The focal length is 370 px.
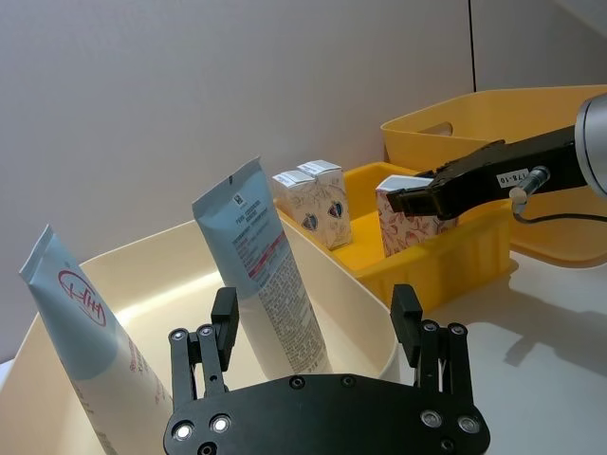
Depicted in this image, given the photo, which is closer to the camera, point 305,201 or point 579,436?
point 579,436

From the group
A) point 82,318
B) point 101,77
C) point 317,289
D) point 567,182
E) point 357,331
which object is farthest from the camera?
point 101,77

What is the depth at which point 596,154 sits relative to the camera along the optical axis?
188mm

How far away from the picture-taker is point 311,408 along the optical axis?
113mm

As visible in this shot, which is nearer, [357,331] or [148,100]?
[357,331]

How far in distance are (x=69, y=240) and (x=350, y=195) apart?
352 millimetres

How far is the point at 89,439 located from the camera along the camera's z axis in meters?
0.298

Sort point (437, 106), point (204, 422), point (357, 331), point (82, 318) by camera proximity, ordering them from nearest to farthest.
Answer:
point (204, 422) → point (82, 318) → point (357, 331) → point (437, 106)

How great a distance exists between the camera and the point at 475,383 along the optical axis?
10.19 inches

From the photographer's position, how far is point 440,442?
0.103 metres

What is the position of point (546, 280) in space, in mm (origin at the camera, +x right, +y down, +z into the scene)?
(218, 46, 331)

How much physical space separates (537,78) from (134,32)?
0.609 m

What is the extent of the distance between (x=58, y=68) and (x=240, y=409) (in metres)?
0.408

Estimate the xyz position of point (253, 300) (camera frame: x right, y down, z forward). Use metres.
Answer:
(-0.029, 0.041, 0.218)

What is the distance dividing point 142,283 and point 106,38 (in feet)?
0.902

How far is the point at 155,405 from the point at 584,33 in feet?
2.659

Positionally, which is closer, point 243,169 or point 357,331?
point 243,169

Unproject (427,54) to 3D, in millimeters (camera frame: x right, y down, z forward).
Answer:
(176, -247, 524)

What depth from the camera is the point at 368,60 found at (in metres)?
0.494

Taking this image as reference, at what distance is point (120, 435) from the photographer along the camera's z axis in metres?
0.204

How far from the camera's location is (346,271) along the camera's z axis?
0.288 metres

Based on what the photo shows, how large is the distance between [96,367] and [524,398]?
0.257 metres

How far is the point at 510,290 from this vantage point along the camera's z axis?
33.1 centimetres
